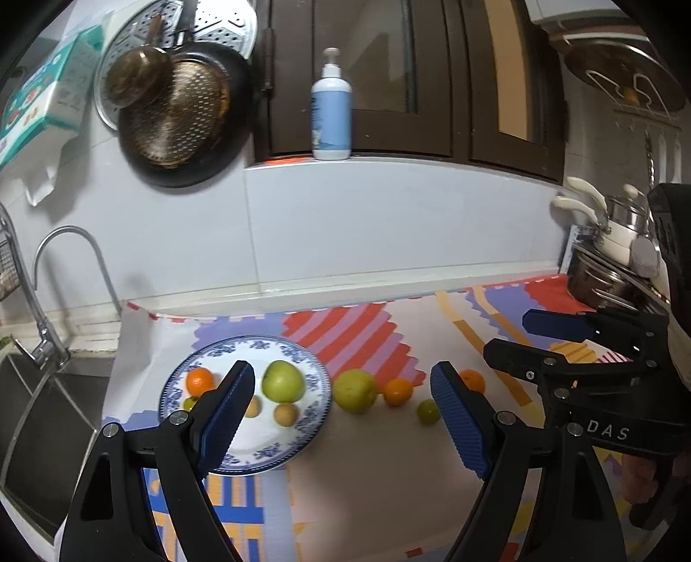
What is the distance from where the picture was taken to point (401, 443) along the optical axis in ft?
0.779

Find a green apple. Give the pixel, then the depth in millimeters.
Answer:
[283,381], 265 millimeters

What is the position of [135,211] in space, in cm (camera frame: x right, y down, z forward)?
(-33.2, -13.3, 31.5)

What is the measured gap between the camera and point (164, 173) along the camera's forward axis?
27.8 cm

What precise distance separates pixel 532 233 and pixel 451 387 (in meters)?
0.568

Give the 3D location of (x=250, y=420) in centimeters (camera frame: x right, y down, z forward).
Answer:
(-10.2, 14.1, 25.9)

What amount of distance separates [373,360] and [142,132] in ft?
1.481

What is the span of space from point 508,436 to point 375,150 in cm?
45.9

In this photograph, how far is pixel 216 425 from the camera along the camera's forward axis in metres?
0.073

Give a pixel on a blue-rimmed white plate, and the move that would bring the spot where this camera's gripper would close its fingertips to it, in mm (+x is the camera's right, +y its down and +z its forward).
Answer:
[318, 415], offset (-26, 93, 129)

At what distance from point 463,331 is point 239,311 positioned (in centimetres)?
36.8

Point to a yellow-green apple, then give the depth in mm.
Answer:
[355,390], 257 mm

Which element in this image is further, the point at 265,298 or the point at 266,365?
the point at 265,298

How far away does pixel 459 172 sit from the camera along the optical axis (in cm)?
38.4

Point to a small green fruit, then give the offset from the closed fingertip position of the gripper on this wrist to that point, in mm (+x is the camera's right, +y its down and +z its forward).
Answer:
[429,412], offset (91, 88, 117)

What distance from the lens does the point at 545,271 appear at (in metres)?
0.513

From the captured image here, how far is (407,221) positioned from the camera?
16.36 inches

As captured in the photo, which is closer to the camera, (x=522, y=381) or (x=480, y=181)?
(x=522, y=381)

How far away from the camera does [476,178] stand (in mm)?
393

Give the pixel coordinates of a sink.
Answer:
[39,415]

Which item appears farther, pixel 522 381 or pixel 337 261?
pixel 337 261

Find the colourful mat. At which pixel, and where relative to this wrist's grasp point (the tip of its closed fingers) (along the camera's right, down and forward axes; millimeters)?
(389,476), offset (44, 137, 75)

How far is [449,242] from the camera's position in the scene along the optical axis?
1.473 ft
